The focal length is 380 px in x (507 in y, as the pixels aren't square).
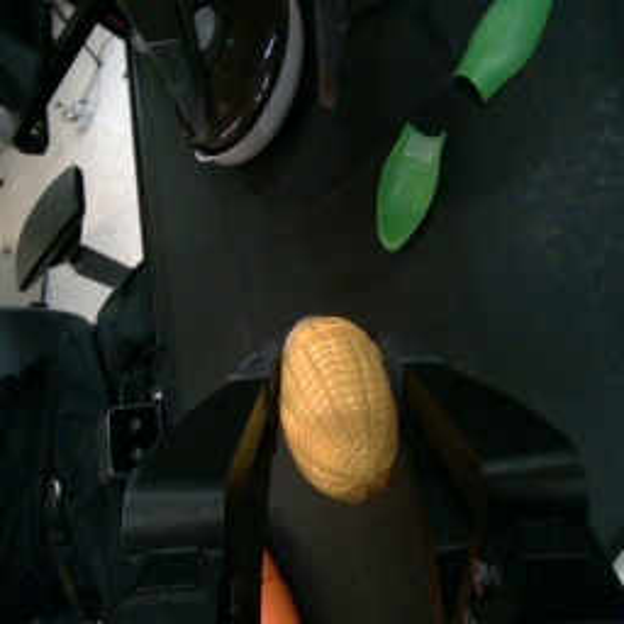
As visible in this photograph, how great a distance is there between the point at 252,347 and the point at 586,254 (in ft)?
0.674

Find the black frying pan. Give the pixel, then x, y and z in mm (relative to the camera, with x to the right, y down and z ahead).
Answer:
(247, 76), at (-44, -116, 253)

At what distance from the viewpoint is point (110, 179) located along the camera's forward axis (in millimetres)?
1607

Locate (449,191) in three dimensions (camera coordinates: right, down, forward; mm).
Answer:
(75, -49, 212)

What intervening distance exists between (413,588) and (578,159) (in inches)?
7.00

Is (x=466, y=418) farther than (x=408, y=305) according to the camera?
No

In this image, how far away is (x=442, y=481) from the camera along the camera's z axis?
111 mm

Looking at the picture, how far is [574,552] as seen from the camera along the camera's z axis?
0.225ft

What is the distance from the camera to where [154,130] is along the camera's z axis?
400mm

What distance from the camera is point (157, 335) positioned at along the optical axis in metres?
0.352

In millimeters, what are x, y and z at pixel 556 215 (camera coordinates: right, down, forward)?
(115, -34, 180)

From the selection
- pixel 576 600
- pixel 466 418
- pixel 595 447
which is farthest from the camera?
pixel 595 447

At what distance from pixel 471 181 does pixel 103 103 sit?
1.993 m

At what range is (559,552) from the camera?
0.069 meters

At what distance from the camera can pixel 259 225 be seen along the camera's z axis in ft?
0.961

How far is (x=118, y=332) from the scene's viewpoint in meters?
0.386

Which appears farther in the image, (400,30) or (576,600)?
(400,30)

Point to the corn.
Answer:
[337,408]

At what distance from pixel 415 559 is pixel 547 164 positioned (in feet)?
0.534
